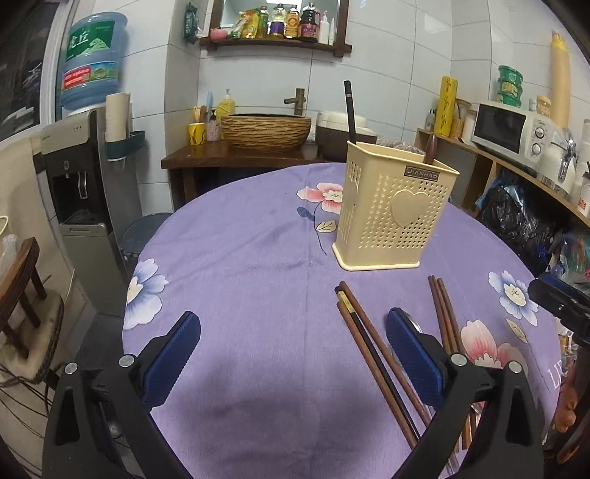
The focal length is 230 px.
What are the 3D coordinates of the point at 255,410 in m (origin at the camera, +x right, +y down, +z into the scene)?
(-0.030, 0.132, 0.143)

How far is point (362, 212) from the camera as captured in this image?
0.832ft

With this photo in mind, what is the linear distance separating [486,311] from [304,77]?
48.77 inches

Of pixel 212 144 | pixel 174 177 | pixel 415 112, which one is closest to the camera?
pixel 174 177

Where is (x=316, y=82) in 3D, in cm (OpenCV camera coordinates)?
(11.6, -82.7, 102.1)

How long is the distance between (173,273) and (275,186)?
1.058 feet

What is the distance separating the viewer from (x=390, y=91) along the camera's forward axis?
3.435 feet

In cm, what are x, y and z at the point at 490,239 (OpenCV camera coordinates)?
(48.4, -0.4, 42.5)

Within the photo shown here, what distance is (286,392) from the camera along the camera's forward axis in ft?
0.524

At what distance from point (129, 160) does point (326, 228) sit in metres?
0.852

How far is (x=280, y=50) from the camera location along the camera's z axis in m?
0.907

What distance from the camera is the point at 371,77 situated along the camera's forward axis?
1.003 metres

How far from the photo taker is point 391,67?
96.3 cm

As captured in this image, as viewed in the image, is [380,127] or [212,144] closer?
[212,144]

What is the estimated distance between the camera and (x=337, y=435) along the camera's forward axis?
0.129m

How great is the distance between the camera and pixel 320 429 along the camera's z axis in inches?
5.23

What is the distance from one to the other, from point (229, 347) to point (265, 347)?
33mm

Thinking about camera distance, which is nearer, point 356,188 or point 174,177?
point 356,188

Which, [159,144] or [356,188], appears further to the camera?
[159,144]

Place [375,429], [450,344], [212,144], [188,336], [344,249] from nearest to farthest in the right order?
[188,336]
[375,429]
[450,344]
[344,249]
[212,144]

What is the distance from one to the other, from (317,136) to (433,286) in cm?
70.5

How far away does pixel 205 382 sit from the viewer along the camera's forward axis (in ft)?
0.511

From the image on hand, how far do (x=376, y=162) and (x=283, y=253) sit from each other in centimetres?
16.8
